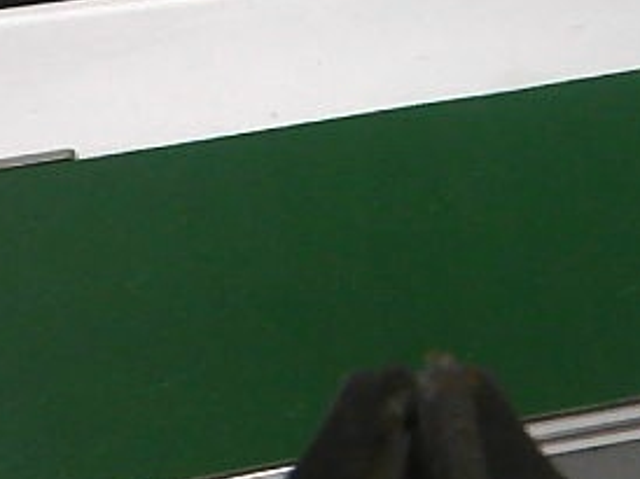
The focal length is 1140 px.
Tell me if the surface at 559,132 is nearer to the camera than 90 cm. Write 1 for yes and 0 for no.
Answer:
1
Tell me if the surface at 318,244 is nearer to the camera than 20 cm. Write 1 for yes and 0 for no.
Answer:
0
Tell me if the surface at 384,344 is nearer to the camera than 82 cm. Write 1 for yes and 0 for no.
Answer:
1
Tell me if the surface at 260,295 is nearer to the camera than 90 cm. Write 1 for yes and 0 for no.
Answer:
1
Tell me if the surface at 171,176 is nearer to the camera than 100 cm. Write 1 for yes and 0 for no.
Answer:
1
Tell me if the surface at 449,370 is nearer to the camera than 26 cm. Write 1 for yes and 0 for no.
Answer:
1
